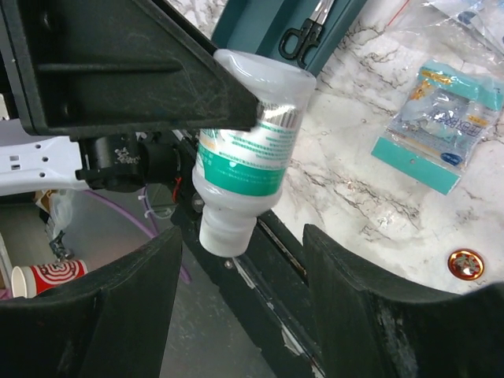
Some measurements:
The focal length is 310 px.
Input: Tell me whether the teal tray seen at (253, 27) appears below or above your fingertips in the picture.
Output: Above.
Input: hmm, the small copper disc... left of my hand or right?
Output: Right.
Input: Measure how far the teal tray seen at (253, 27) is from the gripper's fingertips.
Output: About 33.0 centimeters.
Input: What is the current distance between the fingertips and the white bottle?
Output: About 3.3 centimeters.
